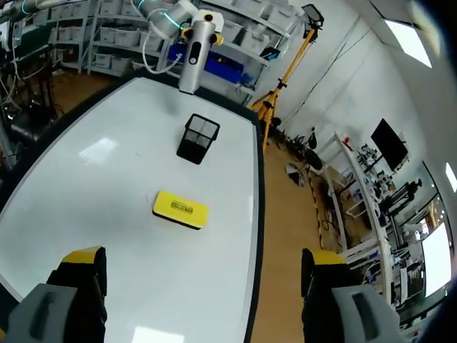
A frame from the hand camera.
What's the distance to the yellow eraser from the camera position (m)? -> It's 0.340 m away.
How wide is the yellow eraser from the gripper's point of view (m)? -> Close to 0.052 m.
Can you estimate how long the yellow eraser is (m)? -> I make the yellow eraser about 0.110 m.
